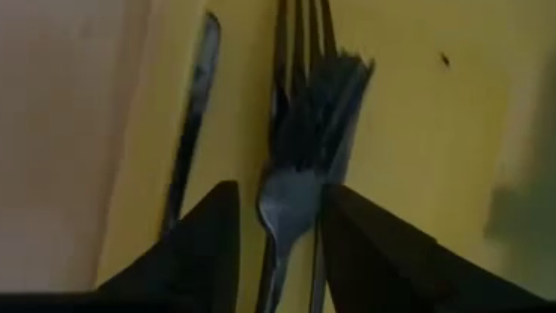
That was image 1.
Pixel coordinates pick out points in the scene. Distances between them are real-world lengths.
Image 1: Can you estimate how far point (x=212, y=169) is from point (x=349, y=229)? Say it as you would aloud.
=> ninety-six millimetres
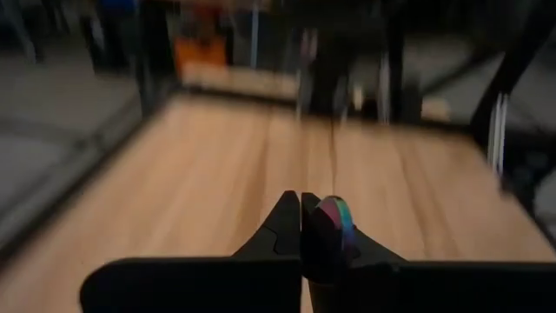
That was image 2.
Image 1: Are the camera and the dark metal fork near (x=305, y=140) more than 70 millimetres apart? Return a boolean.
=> true
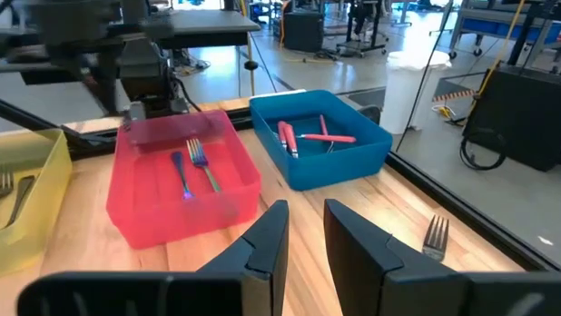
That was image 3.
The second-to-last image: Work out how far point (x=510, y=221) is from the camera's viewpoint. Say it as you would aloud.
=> four hundred sixty-four millimetres
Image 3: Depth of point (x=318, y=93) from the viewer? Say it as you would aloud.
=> six hundred fifty-nine millimetres
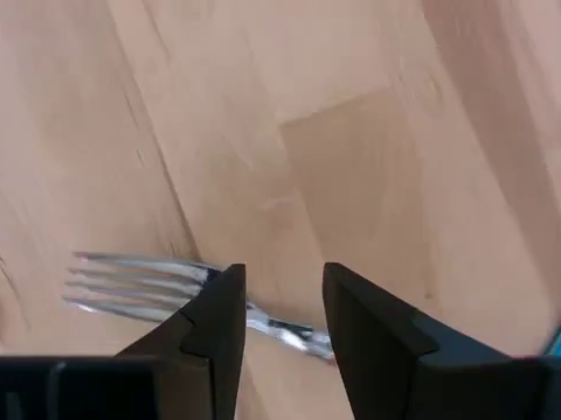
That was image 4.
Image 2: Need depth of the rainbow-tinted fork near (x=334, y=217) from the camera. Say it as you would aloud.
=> eighty millimetres
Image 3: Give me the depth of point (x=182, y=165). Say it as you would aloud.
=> five hundred sixteen millimetres
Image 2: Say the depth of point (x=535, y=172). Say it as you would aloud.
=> six hundred seventy-six millimetres
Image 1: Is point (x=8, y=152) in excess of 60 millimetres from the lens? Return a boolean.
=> true
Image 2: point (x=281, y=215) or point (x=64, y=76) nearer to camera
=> point (x=281, y=215)
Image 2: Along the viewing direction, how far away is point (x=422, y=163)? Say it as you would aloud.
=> five hundred seventy-three millimetres
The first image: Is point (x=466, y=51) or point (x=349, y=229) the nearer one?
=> point (x=349, y=229)
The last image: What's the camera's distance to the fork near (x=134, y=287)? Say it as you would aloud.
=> one hundred forty-seven millimetres
